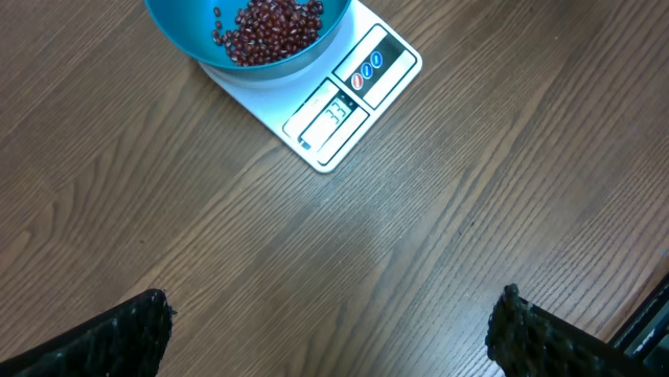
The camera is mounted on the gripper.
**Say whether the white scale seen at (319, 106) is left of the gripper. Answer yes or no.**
Yes.

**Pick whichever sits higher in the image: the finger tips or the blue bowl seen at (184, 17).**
The blue bowl seen at (184, 17) is higher in the image.

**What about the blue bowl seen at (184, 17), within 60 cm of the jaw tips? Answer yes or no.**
Yes.

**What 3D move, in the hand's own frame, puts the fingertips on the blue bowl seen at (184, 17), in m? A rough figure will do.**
You'd move 0.13 m left, 0.08 m up and 0.26 m forward.

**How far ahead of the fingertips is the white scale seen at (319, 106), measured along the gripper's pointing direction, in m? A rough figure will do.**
0.25 m more.

